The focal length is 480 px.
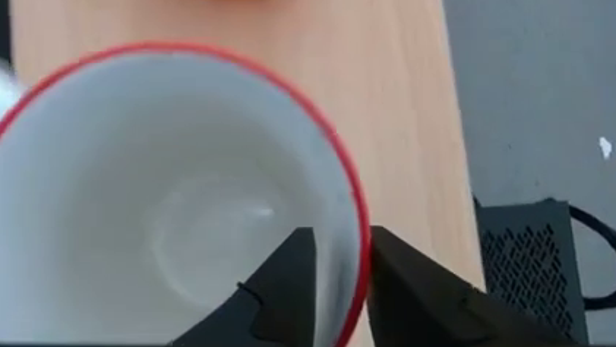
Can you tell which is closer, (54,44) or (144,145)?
(144,145)

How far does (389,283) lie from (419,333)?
13 millimetres

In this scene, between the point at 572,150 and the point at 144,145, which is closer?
the point at 144,145

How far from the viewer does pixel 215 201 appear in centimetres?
14.7

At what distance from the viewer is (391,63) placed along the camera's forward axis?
0.731ft

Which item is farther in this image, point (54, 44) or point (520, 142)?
point (520, 142)

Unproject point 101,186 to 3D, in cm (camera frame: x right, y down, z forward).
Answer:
(-5.6, 0.4, 12.7)

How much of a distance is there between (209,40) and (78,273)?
124mm

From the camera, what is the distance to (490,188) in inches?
44.50

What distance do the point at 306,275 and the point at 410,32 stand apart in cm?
17.6

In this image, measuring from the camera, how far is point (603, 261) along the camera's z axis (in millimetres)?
1038

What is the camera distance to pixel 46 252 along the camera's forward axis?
0.377 ft

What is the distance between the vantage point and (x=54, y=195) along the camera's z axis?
0.116 metres

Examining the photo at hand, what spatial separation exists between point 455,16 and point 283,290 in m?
1.217

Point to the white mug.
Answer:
(145, 221)

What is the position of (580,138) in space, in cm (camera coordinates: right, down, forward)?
(67.2, -8.8, 118.5)

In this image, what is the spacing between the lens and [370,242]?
9.4cm

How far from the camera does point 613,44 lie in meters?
1.235
